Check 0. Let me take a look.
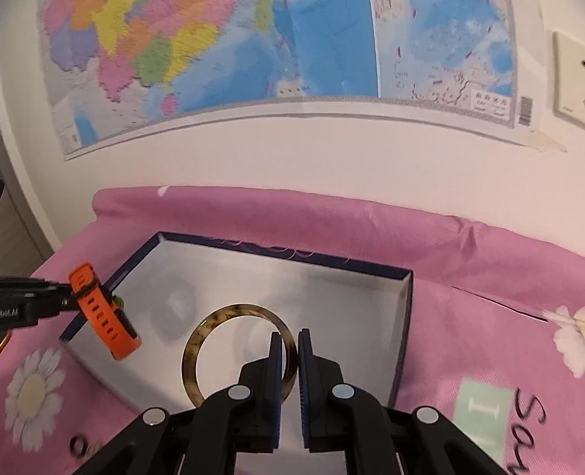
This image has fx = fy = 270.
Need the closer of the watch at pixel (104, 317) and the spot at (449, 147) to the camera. Looks like the watch at pixel (104, 317).
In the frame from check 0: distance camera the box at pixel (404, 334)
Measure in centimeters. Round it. Roughly 17 cm.
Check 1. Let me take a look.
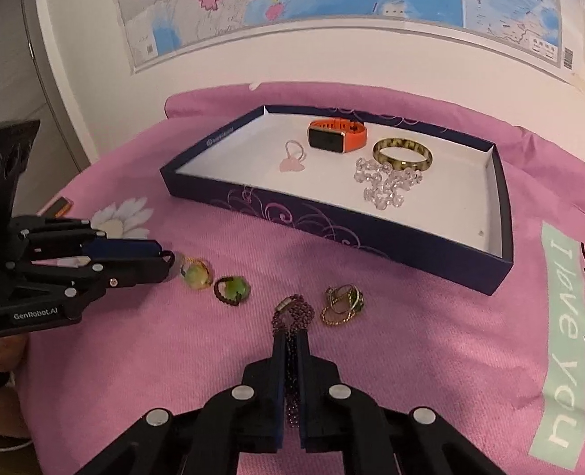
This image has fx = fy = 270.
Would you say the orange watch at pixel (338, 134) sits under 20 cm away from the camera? No.
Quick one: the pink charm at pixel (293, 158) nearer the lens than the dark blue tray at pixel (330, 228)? No.
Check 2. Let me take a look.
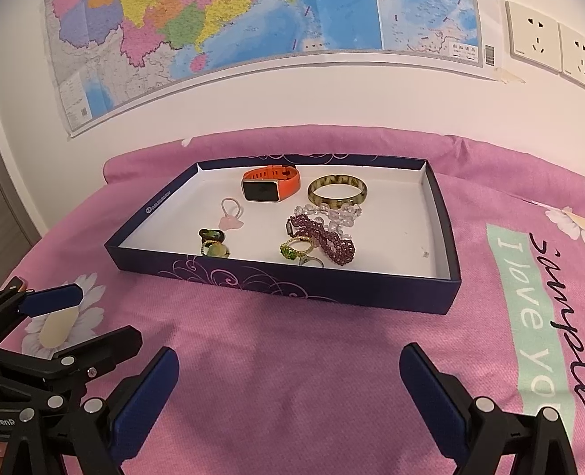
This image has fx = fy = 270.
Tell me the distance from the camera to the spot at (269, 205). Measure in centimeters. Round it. Looks like 29 cm.
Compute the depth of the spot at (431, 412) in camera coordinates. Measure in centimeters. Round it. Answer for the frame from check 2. 7 cm from the camera.
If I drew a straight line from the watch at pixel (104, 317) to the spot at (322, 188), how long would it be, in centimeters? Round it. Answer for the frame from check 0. ~26 cm
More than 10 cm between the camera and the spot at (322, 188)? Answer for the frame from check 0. Yes.
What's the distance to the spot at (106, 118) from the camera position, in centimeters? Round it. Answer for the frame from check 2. Roughly 48 cm from the viewpoint.
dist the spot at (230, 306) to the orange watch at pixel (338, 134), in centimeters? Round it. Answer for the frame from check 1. It comes to 20 cm.
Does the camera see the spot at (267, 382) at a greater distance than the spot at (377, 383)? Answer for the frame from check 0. No.
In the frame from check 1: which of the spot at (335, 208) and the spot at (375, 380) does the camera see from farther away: The spot at (335, 208) is deeper.
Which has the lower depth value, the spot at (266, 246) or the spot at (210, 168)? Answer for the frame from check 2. Pretty sure it's the spot at (266, 246).
